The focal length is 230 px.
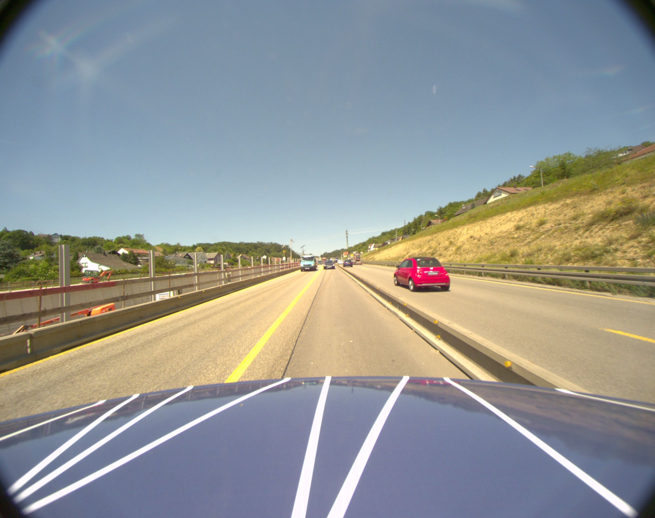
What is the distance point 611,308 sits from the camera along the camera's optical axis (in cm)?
651

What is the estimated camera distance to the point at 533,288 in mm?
10224

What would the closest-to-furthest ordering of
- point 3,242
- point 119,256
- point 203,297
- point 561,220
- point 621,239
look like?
1. point 203,297
2. point 621,239
3. point 561,220
4. point 3,242
5. point 119,256

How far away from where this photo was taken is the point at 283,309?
786cm

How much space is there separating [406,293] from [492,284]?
539 centimetres

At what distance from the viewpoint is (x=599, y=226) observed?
48.4 feet

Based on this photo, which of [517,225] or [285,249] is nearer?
[517,225]

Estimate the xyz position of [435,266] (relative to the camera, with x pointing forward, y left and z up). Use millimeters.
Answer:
(8625, -3982, -202)

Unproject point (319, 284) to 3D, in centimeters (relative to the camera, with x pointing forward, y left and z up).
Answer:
(1538, 61, -150)

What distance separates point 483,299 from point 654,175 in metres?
18.6

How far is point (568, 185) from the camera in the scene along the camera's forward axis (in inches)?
889

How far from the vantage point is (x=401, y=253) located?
50655mm

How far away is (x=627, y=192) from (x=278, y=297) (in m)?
24.3

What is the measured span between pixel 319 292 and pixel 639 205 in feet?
63.8

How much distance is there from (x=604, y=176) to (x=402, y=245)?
40224mm

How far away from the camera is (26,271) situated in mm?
43752

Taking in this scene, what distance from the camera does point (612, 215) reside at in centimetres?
1442

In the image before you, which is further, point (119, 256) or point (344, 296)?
point (119, 256)

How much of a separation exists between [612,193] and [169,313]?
28497 mm

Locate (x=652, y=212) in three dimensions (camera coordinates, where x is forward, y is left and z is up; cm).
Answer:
(1187, -1669, 251)

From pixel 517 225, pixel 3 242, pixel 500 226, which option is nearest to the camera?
pixel 517 225

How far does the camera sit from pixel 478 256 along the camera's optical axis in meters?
23.0
